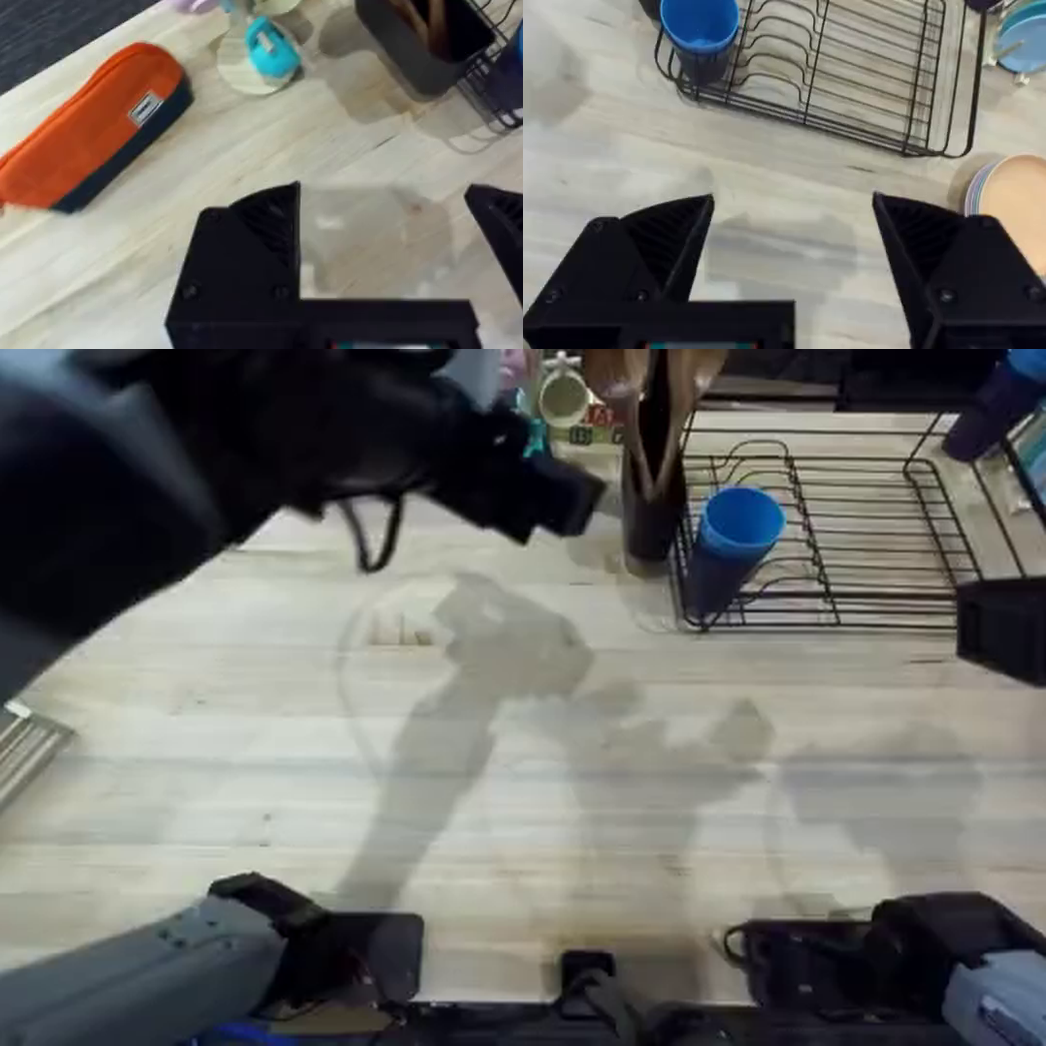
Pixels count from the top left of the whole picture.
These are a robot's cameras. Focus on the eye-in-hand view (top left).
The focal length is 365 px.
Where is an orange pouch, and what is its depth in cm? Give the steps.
Location: (85, 128)
Opposite edges: (17, 205), (176, 59)
Size in pixels = sqrt((176 - 17)**2 + (205 - 59)**2) = 216 px
Physical size ~ 22.6 cm
Depth = focal length * physical size / size in pixels = 365 * 22.6 / 216 = 38.2 cm
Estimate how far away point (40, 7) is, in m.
1.426
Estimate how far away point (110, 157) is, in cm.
40.4
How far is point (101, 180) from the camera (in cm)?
42.2
